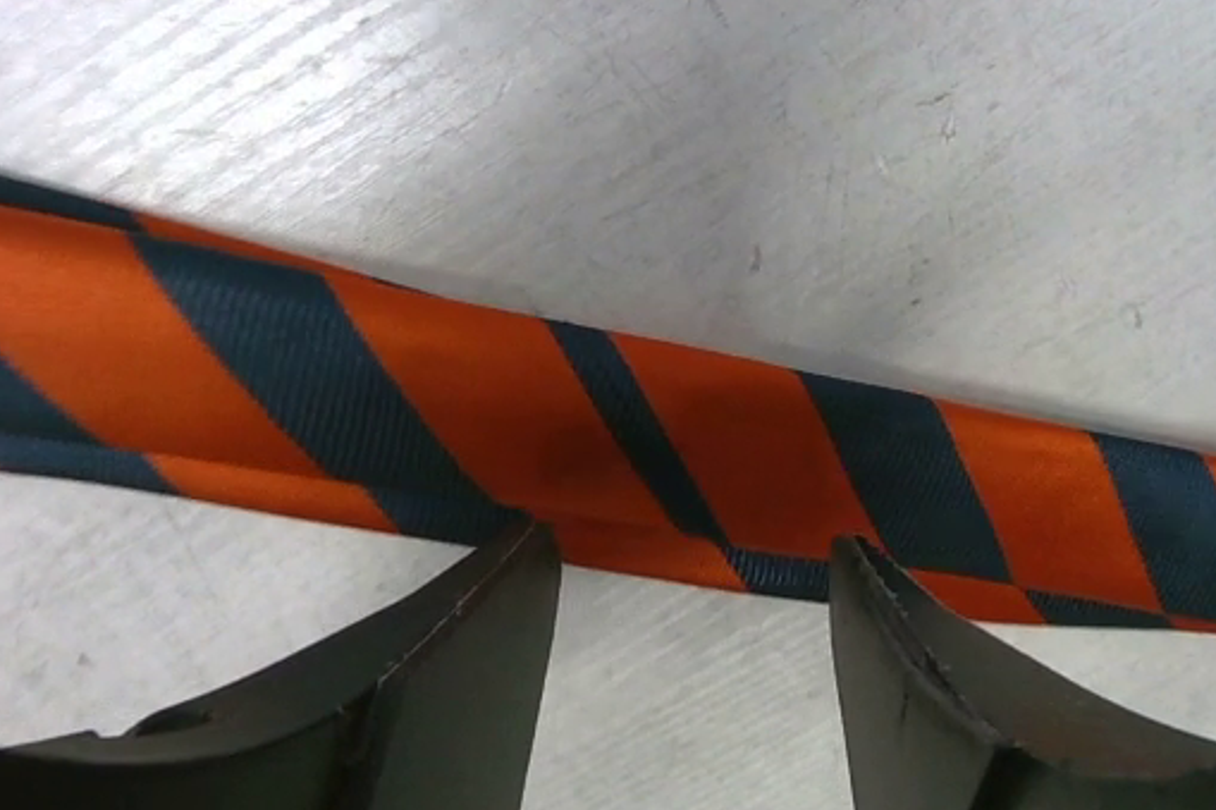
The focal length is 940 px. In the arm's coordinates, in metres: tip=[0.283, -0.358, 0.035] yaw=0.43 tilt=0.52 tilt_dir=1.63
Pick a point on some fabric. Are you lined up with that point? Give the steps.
Fabric: pixel (149, 354)
Going straight down, the gripper lands at: (677, 513)
Gap right in the picture ≈ -0.076 m
Gap up in the picture ≈ 0.034 m
Picture right, in the arm's axes = (cos(yaw), sin(yaw)) = (cos(0.43), sin(0.43)) = (0.909, 0.417)
Picture up, in the arm's axes = (-sin(yaw), cos(yaw)) = (-0.417, 0.909)
Move = gap right × picture right + gap up × picture up = -0.076 × (0.909, 0.417) + 0.034 × (-0.417, 0.909) = (-0.083, -0.001) m
Target = tip + move = (0.283, -0.358) + (-0.083, -0.001) = (0.200, -0.359) m
Distance to move = √((-0.083)² + (-0.001)²) = 0.083 m
Lined up (within 0.02 m)? 0.083 ≥ 0.02, so no
